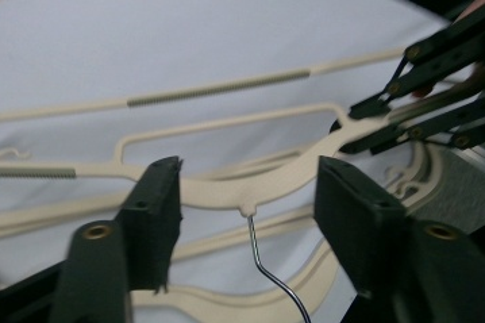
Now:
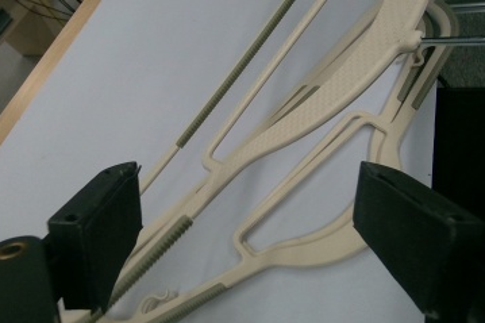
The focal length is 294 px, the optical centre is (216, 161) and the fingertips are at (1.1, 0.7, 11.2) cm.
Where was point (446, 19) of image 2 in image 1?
[439, 170]
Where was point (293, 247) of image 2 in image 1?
[205, 301]
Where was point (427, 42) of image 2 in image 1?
[413, 183]
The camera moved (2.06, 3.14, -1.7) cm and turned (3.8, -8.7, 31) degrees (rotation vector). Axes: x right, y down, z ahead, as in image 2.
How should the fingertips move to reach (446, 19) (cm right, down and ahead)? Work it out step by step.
In image 1: (439, 170)
Lens distortion: small
With the camera's turn undone = (439, 170) rotated by (-3.8, 8.7, -31) degrees = (487, 47)
Parallax in x = 487 - 446 = 41 px
Pixels from centre = 487 - 216 = 271 px
Depth = (focal length * move right - pixels from centre * move ahead) / parallax = (294 * 2.06 - 271 * (-1.7)) / 41 = (605.64 - (-460.7)) / 41 = 1066.34 / 41 = 26.0 cm
Right of the camera ≈ 20.6 cm
Down from the camera ≈ -12.8 cm
From the fingertips = (right, down, depth) - fingertips = (20.6, -12.8, 26.0) - (1.1, 0.7, 11.2) = (19.5, -13.5, 14.8) cm
If I closed now, would that point be between the fingertips? no
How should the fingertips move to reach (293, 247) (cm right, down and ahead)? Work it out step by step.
In image 1: (205, 301)
Lens distortion: small
With the camera's turn undone = (205, 301) rotated by (-3.8, 8.7, -31) degrees = (332, 301)
Parallax in y = 301 - 247 = 54 px
Pixels from centre = 301 - 161 = 140 px
Depth = (focal length * move down - pixels from centre * move ahead) / parallax = (294 * 3.14 - 140 * (-1.7)) / 54 = (923.16 - (-238)) / 54 = 1161.16 / 54 = 21.5 cm
Right of the camera = (x - centre x) * depth / focal length = (293 - 216) * 21.5 / 294 = 5.6 cm
Down from the camera = (y - centre y) * depth / focal length = (247 - 161) * 21.5 / 294 = 6.3 cm
From the fingertips = (right, down, depth) - fingertips = (5.6, 6.3, 21.5) - (1.1, 0.7, 11.2) = (4.5, 5.6, 10.3) cm
If I closed now, would that point be between the fingertips? no
